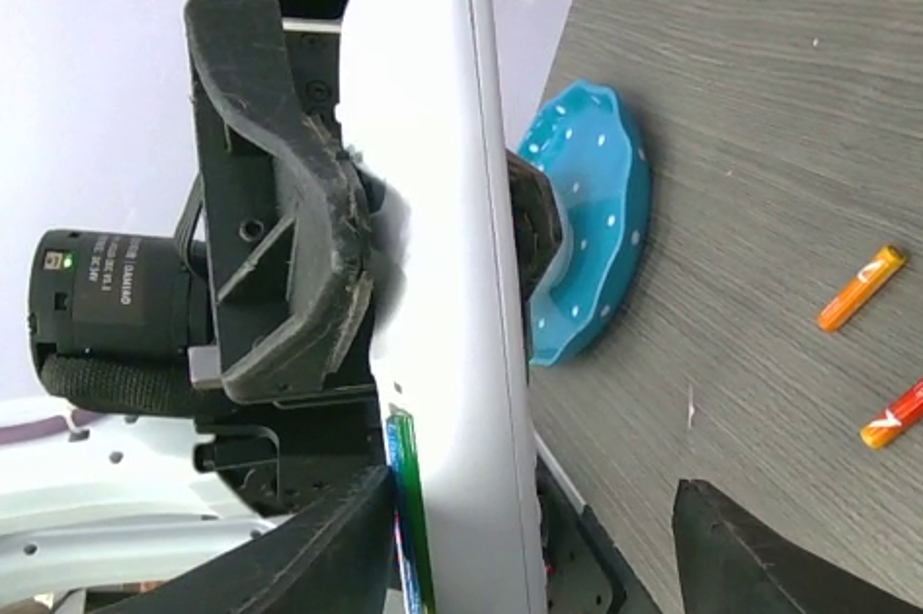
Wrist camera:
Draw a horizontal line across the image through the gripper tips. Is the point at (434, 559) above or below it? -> The point at (434, 559) appears below the gripper tips in the image.
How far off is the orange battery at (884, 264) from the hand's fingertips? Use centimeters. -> Close to 21.1cm.
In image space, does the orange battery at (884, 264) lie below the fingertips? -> No.
